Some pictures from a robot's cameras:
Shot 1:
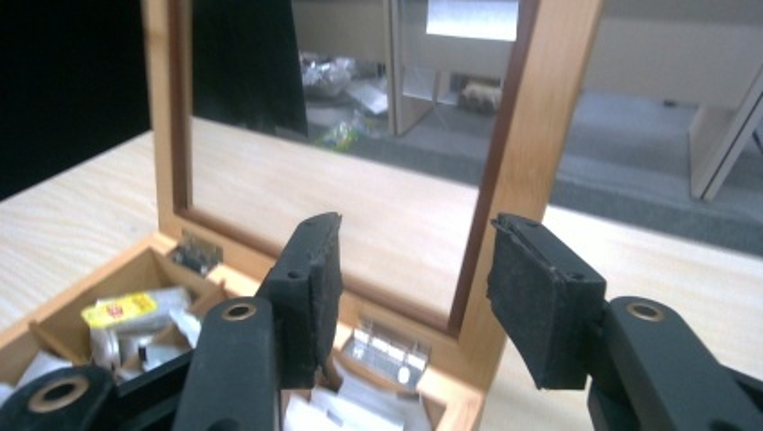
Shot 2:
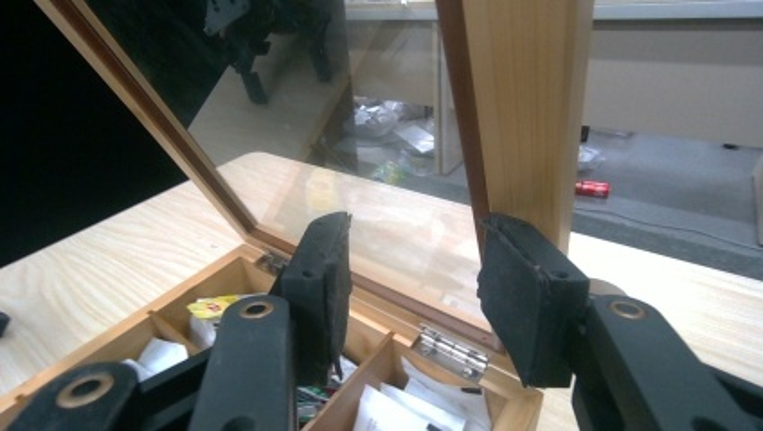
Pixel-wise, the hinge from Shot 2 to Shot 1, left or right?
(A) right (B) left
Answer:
B
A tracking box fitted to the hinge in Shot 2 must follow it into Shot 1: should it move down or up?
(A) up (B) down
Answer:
A
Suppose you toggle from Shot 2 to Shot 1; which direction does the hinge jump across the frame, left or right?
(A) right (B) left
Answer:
B
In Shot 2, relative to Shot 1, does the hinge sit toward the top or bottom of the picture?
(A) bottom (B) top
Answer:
A
